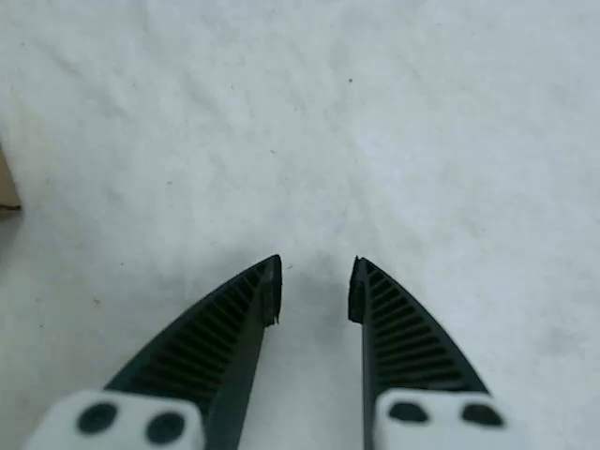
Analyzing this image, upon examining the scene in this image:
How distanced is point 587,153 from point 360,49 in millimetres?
84

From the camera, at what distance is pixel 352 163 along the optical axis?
0.479ft

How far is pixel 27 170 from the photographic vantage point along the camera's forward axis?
15.2 centimetres

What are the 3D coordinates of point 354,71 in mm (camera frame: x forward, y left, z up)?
(148, -21, 51)

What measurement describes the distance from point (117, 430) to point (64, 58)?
0.449ft

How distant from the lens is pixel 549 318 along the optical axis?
0.139 meters

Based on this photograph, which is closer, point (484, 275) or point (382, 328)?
point (382, 328)

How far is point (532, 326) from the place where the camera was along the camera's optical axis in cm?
13.9

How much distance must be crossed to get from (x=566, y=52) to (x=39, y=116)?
18.5 centimetres

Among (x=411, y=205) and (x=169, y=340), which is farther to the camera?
(x=411, y=205)

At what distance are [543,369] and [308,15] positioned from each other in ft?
0.468

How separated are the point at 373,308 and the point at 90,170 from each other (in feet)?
0.358

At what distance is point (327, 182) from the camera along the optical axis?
0.146 meters

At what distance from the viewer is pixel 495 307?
14.0 cm

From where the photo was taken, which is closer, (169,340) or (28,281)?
(169,340)

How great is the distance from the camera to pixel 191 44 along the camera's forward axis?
5.99 inches

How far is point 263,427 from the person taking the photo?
142 millimetres

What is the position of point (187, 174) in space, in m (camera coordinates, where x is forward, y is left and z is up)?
(0.149, 0.037, 0.015)

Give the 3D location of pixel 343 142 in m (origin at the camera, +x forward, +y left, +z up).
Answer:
(0.147, -0.017, 0.027)

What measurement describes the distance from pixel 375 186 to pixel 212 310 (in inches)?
2.78

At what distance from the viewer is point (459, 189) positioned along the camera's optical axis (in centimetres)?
14.4
